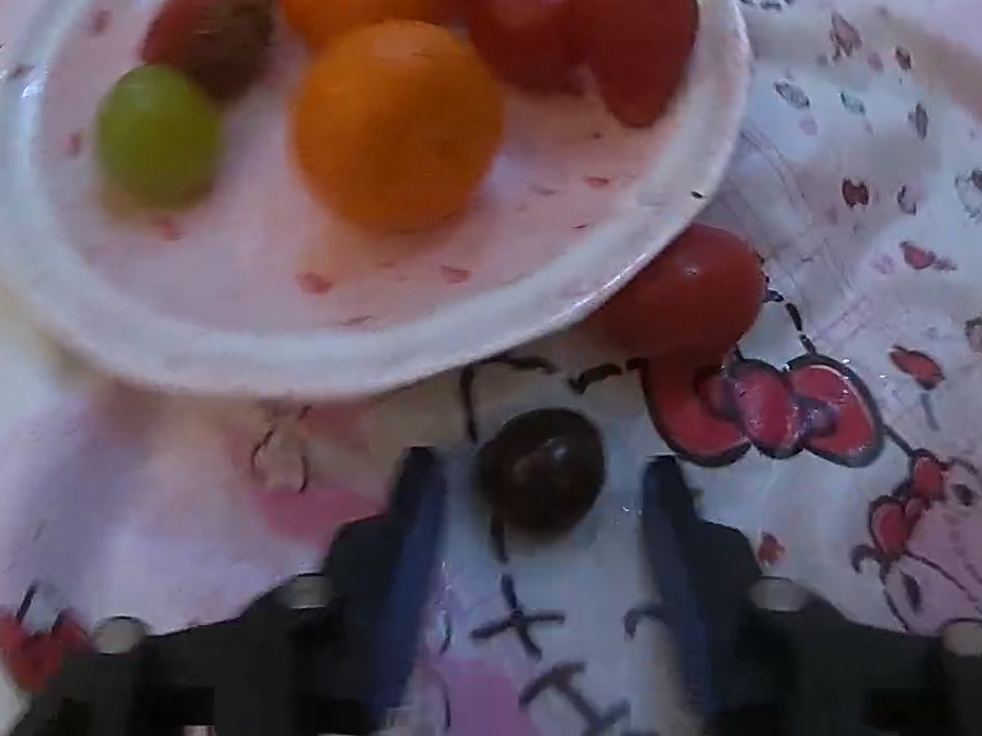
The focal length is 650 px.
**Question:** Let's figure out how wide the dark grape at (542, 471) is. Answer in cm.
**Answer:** 2.5 centimetres

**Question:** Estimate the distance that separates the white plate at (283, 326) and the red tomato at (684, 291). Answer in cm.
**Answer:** 7.7 centimetres

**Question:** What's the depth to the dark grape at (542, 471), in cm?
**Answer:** 11.8 centimetres

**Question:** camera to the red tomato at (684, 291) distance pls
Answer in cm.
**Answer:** 12.3 centimetres

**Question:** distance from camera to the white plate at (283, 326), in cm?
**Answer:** 11.7 centimetres

